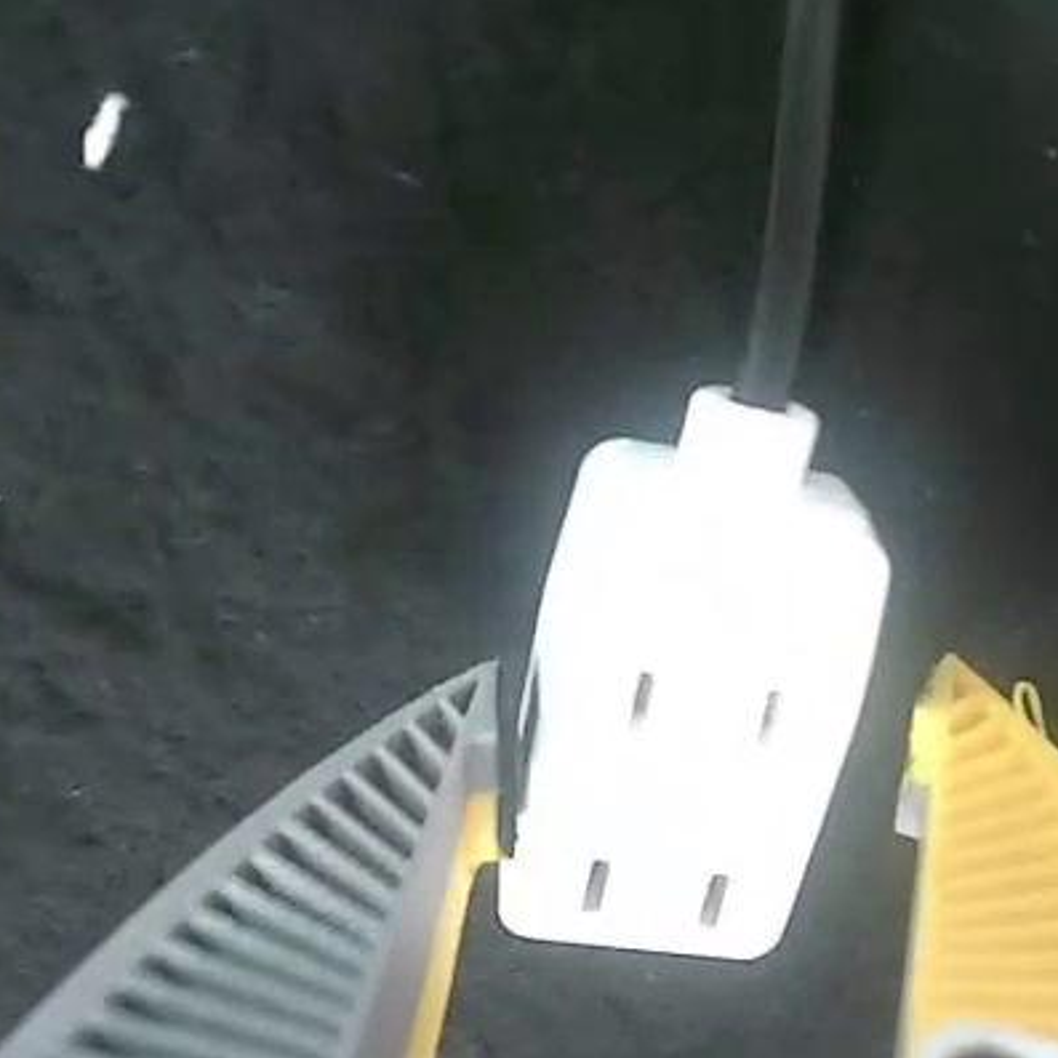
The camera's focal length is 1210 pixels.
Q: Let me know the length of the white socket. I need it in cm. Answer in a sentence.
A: It comes to about 5.5 cm.
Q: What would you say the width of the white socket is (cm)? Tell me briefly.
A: The white socket: about 3.1 cm.
